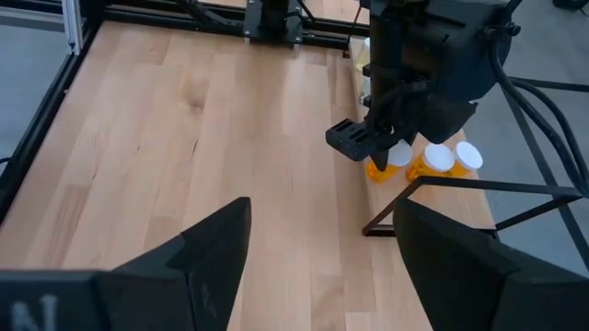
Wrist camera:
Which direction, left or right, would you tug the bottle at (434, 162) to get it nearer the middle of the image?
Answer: Left.
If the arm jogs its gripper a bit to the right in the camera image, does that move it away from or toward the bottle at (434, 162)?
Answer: Toward.
